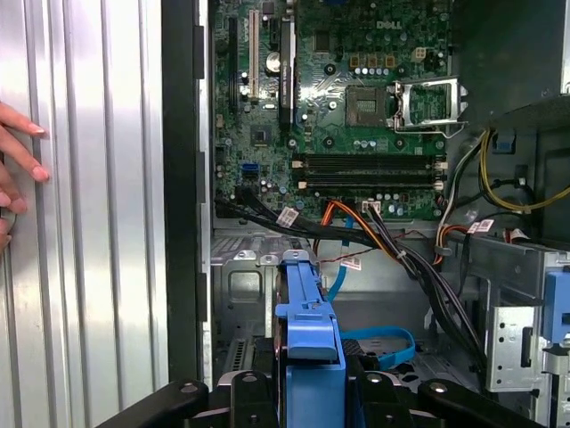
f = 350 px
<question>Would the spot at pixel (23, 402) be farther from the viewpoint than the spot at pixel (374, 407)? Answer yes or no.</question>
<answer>Yes.</answer>
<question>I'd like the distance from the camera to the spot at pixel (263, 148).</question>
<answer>37.2cm.</answer>
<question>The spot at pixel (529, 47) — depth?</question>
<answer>26.4cm.</answer>
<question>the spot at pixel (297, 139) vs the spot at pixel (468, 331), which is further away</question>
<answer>The spot at pixel (297, 139).</answer>
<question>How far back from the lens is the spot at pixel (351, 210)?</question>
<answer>33.6cm.</answer>
